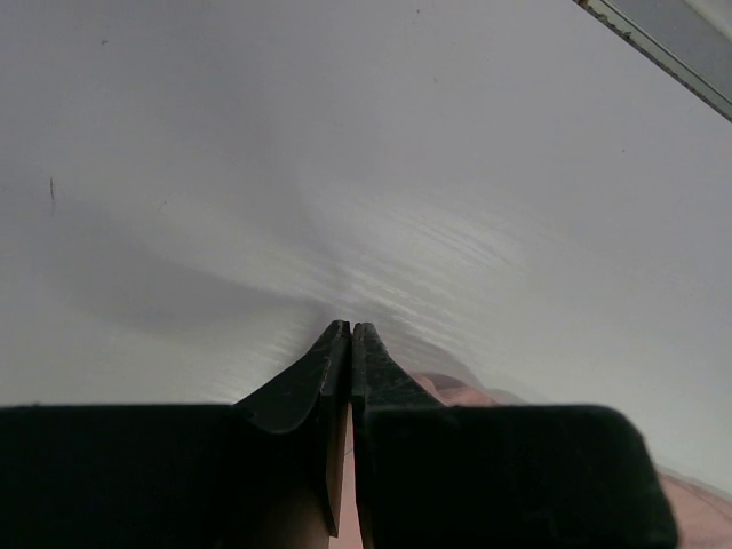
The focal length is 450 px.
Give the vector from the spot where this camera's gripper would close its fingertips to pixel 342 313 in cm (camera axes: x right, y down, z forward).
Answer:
(-0.4, -0.4, 1.4)

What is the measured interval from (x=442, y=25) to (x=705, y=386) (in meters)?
0.221

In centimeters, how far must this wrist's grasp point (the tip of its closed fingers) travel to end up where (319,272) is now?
2.4

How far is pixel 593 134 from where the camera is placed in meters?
0.177

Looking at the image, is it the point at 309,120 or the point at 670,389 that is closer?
the point at 309,120

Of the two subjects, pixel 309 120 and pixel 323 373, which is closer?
pixel 323 373

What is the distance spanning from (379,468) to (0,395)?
0.516ft

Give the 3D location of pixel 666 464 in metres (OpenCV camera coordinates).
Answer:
(0.157, 0.098, 0.235)

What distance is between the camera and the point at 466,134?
0.530 ft

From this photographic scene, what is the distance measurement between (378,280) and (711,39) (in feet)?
0.566

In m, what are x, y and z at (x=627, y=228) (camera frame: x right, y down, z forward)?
(0.112, -0.023, 0.193)

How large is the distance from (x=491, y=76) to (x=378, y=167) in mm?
53

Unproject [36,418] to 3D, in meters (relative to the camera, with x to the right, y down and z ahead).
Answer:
(-0.025, 0.010, 0.033)

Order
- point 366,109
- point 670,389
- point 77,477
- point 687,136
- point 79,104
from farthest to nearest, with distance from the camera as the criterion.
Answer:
point 670,389, point 687,136, point 366,109, point 79,104, point 77,477

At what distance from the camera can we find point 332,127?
0.484 ft

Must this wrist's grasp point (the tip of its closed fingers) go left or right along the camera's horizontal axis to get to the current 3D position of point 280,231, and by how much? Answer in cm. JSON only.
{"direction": "left", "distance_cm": 2.4}

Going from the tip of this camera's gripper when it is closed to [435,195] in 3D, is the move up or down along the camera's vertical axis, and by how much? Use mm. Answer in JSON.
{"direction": "up", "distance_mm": 48}

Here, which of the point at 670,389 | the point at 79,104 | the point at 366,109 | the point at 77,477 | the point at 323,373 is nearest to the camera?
the point at 77,477

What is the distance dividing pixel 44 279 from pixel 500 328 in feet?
0.530

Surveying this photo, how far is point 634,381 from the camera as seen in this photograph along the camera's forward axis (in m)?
0.214

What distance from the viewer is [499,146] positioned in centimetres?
16.6

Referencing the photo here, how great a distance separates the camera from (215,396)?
0.513ft

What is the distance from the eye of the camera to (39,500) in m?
0.030

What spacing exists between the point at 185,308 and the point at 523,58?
0.485ft

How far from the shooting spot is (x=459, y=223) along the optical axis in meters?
0.169

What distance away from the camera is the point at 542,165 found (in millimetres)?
173

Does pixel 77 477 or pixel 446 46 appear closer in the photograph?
pixel 77 477
